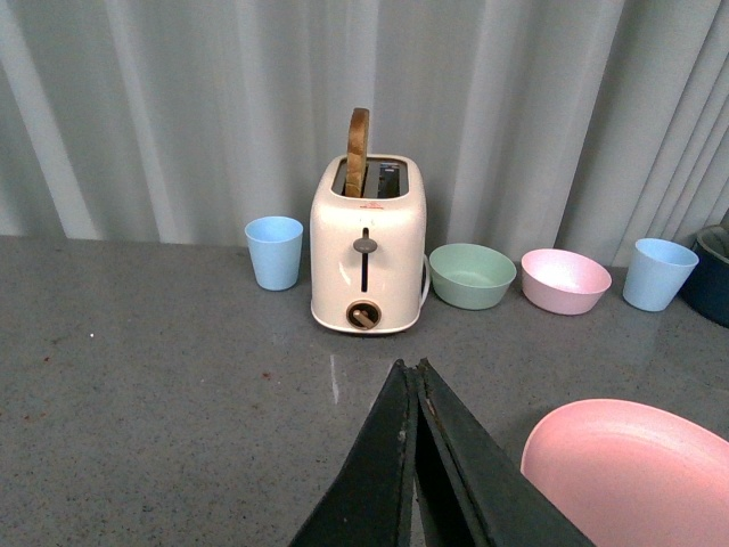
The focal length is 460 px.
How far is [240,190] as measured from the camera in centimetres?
69.9

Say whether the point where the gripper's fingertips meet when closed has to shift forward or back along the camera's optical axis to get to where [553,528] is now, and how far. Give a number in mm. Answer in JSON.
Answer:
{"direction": "back", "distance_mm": 45}

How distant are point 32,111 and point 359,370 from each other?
59.0cm

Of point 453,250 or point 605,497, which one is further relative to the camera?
point 453,250

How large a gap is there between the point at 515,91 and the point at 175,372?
0.563 m

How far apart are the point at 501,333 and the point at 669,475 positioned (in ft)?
0.755

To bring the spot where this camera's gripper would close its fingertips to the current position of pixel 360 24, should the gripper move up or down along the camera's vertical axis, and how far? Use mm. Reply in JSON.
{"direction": "up", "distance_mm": 341}

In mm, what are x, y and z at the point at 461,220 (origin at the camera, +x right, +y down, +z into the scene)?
(153, -93, 712)

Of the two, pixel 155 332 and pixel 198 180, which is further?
pixel 198 180

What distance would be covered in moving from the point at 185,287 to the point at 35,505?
0.330 metres

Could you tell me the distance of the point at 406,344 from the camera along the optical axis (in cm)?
55.6

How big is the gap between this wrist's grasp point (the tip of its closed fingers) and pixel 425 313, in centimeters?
51.5

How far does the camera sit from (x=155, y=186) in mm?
698

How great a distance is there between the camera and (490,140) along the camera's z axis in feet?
2.112

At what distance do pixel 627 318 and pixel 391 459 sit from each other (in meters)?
0.654

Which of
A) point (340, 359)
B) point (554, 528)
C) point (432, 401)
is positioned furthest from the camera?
point (340, 359)

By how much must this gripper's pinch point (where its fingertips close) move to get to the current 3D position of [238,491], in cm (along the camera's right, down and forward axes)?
(-11.5, 15.7, 27.9)

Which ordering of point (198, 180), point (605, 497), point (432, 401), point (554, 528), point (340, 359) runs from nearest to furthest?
point (554, 528)
point (432, 401)
point (605, 497)
point (340, 359)
point (198, 180)

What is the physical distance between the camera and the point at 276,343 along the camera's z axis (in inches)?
21.55

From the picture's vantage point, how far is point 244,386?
0.485 meters

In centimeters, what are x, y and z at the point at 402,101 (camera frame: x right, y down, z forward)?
(5.5, -25.3, 64.3)

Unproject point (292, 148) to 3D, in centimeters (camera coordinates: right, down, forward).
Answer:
(-10.6, -19.4, 67.2)

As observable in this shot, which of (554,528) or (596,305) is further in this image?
(596,305)

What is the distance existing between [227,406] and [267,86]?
41.6cm

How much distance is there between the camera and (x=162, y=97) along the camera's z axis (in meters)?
0.634

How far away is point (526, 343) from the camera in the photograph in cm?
56.4

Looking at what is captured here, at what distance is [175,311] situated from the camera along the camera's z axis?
1.960 ft
